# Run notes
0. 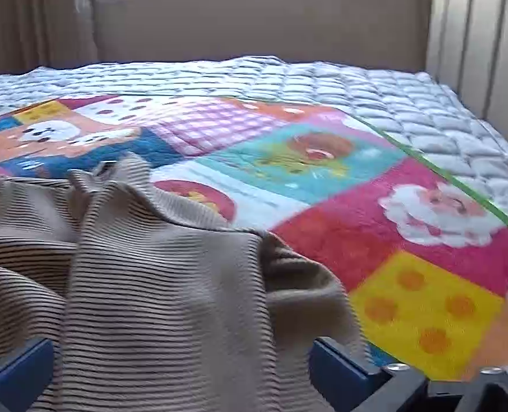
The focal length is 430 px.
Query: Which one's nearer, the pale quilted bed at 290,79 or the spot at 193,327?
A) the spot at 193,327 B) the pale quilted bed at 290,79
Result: A
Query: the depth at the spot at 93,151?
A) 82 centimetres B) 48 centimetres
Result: B
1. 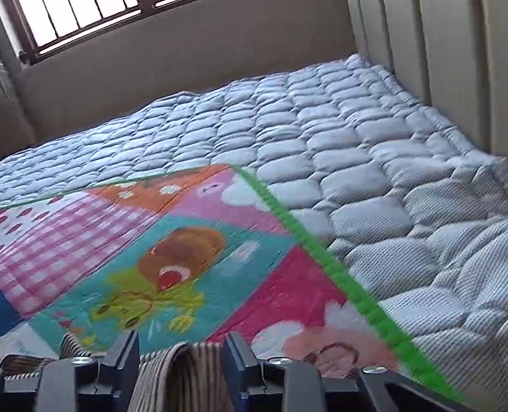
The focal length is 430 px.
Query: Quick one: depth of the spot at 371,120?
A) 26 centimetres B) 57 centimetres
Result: B
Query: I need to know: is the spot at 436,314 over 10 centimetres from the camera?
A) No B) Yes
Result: B
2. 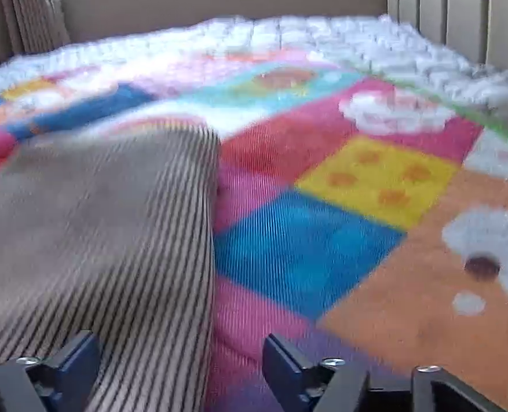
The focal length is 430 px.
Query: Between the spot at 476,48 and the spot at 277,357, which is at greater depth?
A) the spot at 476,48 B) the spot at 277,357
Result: A
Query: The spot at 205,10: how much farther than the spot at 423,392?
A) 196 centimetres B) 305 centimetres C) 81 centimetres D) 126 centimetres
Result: A
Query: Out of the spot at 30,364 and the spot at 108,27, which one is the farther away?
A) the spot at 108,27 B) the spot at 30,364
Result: A
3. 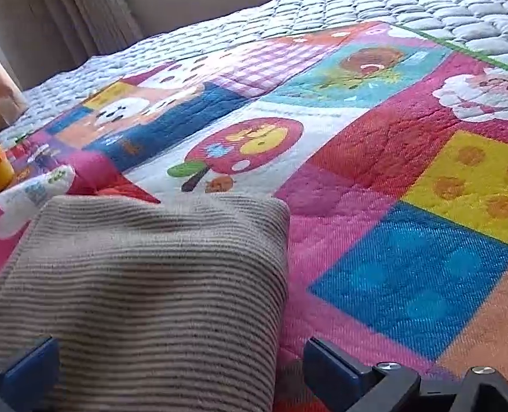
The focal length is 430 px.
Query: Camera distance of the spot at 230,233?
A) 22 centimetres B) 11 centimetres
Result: A
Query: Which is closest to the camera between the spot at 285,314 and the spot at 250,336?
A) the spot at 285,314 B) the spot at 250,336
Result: B
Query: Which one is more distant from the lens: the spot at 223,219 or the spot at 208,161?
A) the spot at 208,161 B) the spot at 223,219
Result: A
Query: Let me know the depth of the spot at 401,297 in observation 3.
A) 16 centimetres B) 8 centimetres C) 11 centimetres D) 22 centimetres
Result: D
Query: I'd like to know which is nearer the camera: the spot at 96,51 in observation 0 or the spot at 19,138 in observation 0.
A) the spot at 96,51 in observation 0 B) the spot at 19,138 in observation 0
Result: B
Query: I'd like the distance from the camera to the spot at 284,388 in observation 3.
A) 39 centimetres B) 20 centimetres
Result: B
